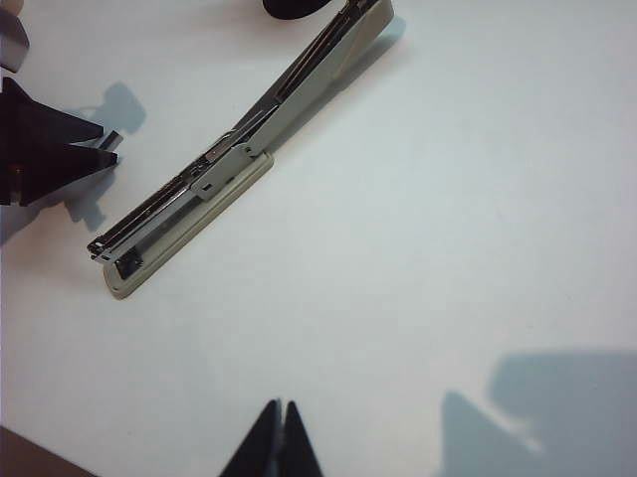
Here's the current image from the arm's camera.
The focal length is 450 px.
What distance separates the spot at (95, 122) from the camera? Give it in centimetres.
Roughly 45.4 cm
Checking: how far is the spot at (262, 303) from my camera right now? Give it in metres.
Roughly 0.300 m
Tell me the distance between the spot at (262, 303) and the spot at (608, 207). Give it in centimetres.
Roughly 20.9 cm
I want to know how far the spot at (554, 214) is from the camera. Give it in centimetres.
Roughly 24.9 cm
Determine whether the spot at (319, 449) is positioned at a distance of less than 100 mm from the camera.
No
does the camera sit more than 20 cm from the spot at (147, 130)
Yes
